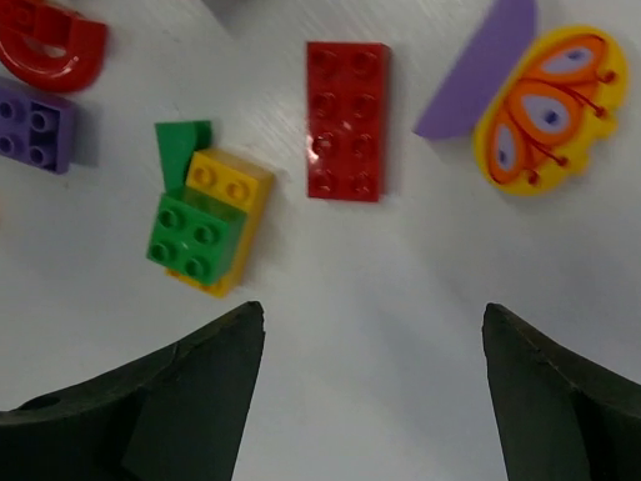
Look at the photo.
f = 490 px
Prompt: If we cropped this photo down to only its right half, would the butterfly still be in it?
Response: yes

Prompt: After turning this image a quarter turn clockwise, is the red brick at pixel (347, 120) above or below the butterfly?
Response: above

